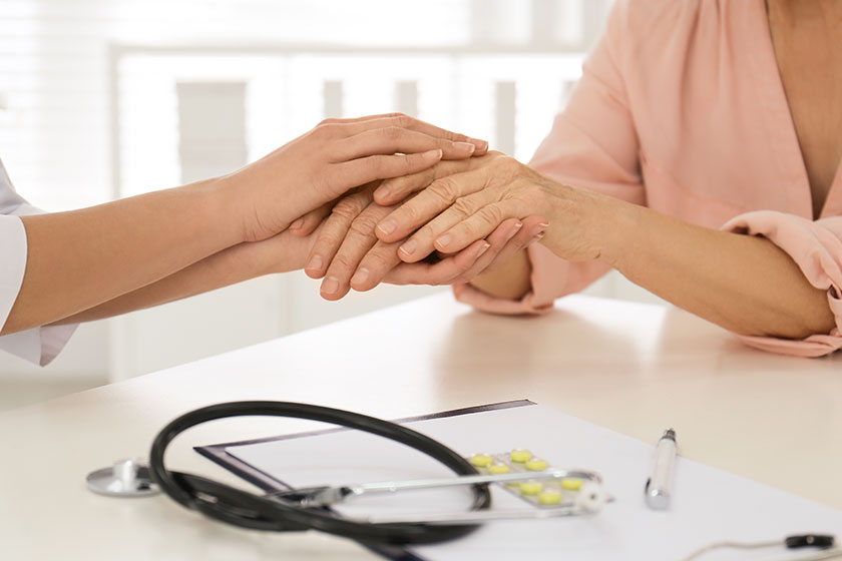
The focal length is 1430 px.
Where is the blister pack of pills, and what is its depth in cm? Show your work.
Pixel: (528, 484)
Endpoints: (474, 454), (577, 498)
Apparent span = √((577 - 474)² + (498 - 454)²) = 112 px
Real span ≈ 6.9 cm
Distance = focal length × real span / apparent span = 1430 × 6.9 / 112 = 88.1 cm
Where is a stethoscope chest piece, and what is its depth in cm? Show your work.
Pixel: (123, 480)
Endpoints: (85, 480), (159, 488)
Apparent span = √((159 - 85)² + (488 - 480)²) = 74 px
Real span ≈ 4.7 cm
Distance = focal length × real span / apparent span = 1430 × 4.7 / 74 = 90.8 cm
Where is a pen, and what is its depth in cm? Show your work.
Pixel: (662, 472)
Endpoints: (654, 509), (670, 429)
Apparent span = √((670 - 654)² + (509 - 429)²) = 82 px
Real span ≈ 5.2 cm
Distance = focal length × real span / apparent span = 1430 × 5.2 / 82 = 90.7 cm
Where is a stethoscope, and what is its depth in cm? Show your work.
Pixel: (324, 497)
Endpoints: (91, 473), (604, 501)
Apparent span = √((604 - 91)² + (501 - 473)²) = 514 px
Real span ≈ 29.7 cm
Distance = focal length × real span / apparent span = 1430 × 29.7 / 514 = 82.6 cm
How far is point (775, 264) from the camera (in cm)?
133.7
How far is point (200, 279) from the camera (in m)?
1.319
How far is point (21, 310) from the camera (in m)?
1.124
